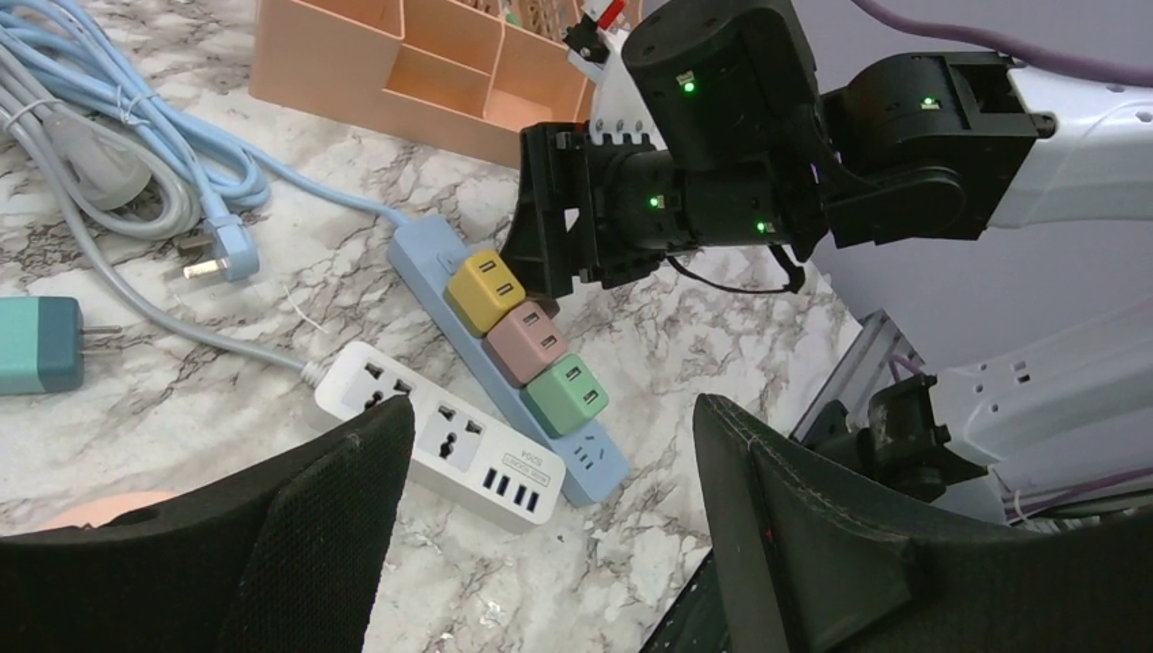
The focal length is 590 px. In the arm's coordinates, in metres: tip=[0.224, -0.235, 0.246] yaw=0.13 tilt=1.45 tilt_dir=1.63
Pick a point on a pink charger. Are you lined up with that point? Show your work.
Pink charger: pixel (526, 346)
Going straight down, the gripper lands at: (342, 561)
Error right in the image ≈ 0.070 m
Error up in the image ≈ 0.122 m
Image right, in the arm's axes = (cos(yaw), sin(yaw)) = (cos(0.13), sin(0.13)) = (0.992, 0.130)
Image up, in the arm's axes = (-sin(yaw), cos(yaw)) = (-0.130, 0.992)
Move = error right × image right + error up × image up = 0.070 × (0.992, 0.130) + 0.122 × (-0.130, 0.992) = (0.054, 0.130) m
Goal = tip + move = (0.224, -0.235) + (0.054, 0.130) = (0.278, -0.105) m
Length of the move = √(0.054² + 0.130²) = 0.141 m
Lined up (within 0.02 m)? 0.141 ≥ 0.02, so no
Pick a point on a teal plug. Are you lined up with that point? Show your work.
Teal plug: pixel (41, 320)
Going straight down, the gripper lands at: (342, 561)
Error right in the image ≈ -0.160 m
Error up in the image ≈ 0.086 m
Image right, in the arm's axes = (cos(yaw), sin(yaw)) = (cos(0.13), sin(0.13)) = (0.992, 0.130)
Image up, in the arm's axes = (-sin(yaw), cos(yaw)) = (-0.130, 0.992)
Move = error right × image right + error up × image up = -0.160 × (0.992, 0.130) + 0.086 × (-0.130, 0.992) = (-0.170, 0.065) m
Goal = tip + move = (0.224, -0.235) + (-0.170, 0.065) = (0.054, -0.170) m
Length of the move = √((-0.170)² + 0.065²) = 0.182 m
Lined up (within 0.02 m)? 0.182 ≥ 0.02, so no
